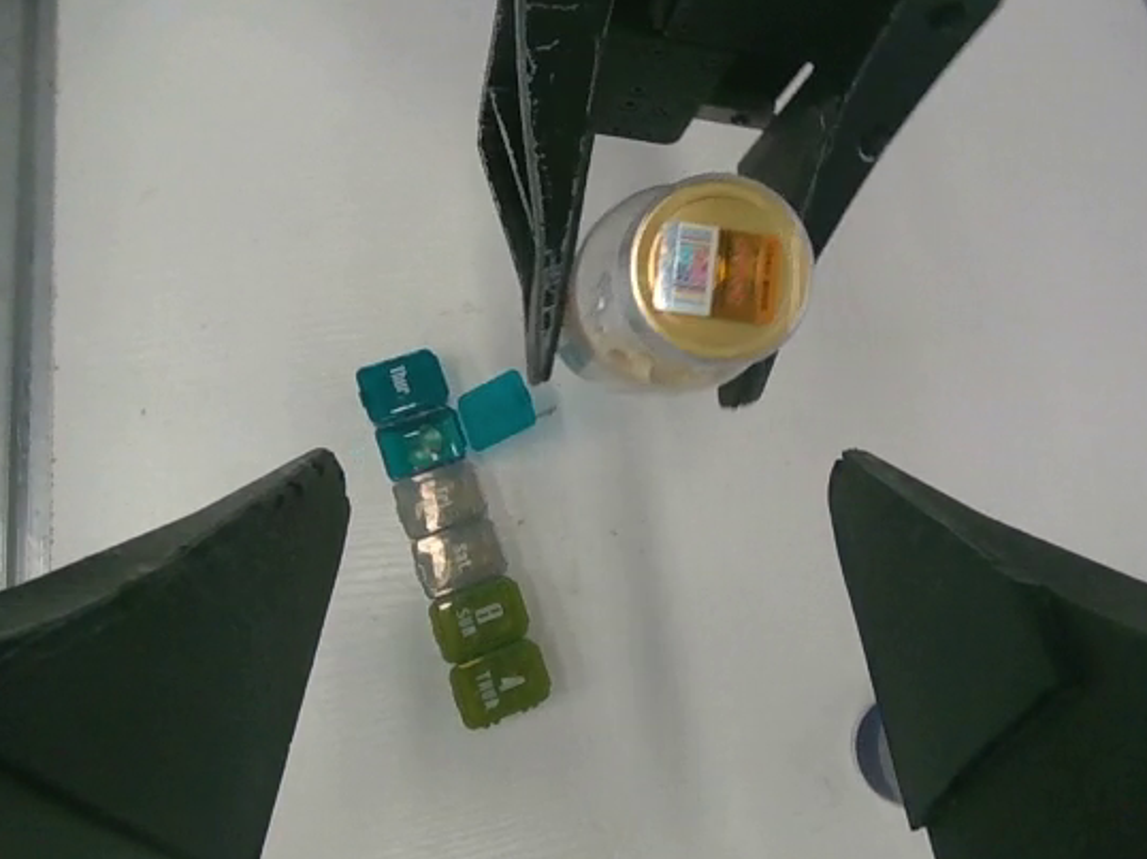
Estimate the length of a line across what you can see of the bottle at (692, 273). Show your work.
True size ~ 4.6 cm
Edge pixels: (671, 389), (710, 175)
Apparent size = sqrt((710 - 671)**2 + (389 - 175)**2) = 218 px
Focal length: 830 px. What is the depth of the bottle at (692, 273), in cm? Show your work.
Distance = focal length * true size / apparent size = 830 * 4.6 / 218 = 17.5 cm
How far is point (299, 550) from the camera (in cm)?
12.5
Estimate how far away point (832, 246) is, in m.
0.485
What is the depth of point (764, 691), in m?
0.407
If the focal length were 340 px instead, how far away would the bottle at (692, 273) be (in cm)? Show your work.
Distance = focal length * true size / apparent size = 340 * 4.6 / 218 = 7.2 cm
